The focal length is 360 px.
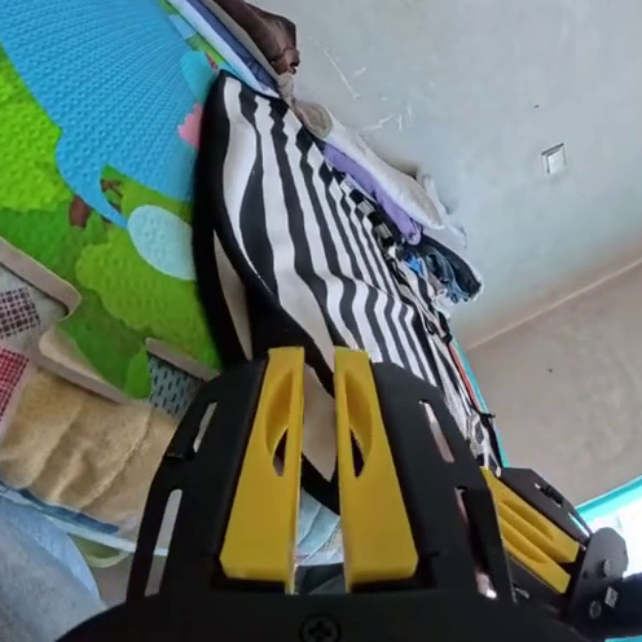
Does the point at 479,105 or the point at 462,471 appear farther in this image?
the point at 479,105

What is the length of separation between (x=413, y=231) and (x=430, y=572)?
4.264 feet

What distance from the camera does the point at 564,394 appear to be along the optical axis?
7.490ft

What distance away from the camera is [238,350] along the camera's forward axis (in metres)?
0.234

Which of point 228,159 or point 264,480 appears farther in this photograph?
point 228,159

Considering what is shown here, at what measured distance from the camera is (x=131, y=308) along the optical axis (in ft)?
0.608

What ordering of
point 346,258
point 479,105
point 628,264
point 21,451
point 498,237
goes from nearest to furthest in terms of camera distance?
1. point 21,451
2. point 346,258
3. point 479,105
4. point 498,237
5. point 628,264

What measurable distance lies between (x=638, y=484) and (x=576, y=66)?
2.596 metres

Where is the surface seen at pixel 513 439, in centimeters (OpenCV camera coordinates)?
(141.1, 85.1, 235.8)

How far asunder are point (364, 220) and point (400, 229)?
0.278 meters

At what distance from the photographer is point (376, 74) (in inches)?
46.62

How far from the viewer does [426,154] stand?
4.847ft

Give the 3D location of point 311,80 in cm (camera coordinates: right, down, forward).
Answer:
(-3.9, -87.9, 117.9)

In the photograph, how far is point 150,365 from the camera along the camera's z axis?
0.204 m

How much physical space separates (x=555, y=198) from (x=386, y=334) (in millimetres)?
1807

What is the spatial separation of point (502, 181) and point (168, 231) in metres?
1.821

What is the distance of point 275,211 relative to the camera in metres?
0.424

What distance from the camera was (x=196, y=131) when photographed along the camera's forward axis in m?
0.349

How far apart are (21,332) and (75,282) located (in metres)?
0.037

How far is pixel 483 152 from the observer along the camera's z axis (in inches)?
58.36

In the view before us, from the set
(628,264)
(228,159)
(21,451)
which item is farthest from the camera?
(628,264)

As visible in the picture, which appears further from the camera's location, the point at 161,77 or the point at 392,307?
the point at 392,307

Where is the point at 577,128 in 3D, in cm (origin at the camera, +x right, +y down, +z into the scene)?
(123.5, -95.9, 137.4)
